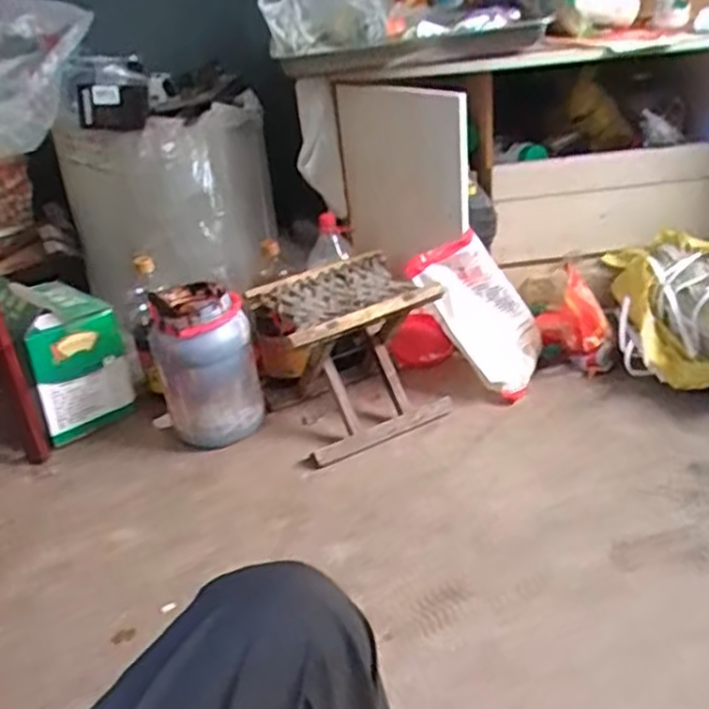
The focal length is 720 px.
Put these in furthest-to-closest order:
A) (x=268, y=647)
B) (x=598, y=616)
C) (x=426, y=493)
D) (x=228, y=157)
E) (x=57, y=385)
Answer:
(x=228, y=157), (x=57, y=385), (x=426, y=493), (x=598, y=616), (x=268, y=647)

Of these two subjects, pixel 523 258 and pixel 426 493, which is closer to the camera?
pixel 426 493

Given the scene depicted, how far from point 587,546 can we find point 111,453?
81.3 centimetres

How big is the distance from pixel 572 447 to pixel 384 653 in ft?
1.604

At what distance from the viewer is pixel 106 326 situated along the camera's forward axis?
1285 millimetres

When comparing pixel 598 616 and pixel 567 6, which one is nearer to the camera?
pixel 598 616

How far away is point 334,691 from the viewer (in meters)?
0.361

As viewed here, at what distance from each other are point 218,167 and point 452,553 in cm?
89.4

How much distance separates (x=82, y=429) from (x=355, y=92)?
2.603 ft

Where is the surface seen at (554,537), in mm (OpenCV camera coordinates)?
(285, 261, 1031)

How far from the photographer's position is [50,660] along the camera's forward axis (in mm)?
933

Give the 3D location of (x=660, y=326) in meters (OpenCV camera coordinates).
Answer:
(0.556, -0.050, 1.313)

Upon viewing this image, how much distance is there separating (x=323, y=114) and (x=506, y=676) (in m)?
0.952

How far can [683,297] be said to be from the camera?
4.272ft

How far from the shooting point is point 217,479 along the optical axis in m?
1.214

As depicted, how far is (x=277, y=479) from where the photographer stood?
3.895 feet

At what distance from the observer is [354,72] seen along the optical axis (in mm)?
1306

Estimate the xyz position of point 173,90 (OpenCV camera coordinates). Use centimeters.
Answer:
(-35.6, -52.0, 142.4)

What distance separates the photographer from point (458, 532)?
1.068m

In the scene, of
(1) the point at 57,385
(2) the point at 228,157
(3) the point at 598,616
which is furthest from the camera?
(2) the point at 228,157

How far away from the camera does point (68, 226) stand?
138.6cm

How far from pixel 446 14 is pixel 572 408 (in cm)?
85.4

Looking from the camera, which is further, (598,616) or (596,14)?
(596,14)
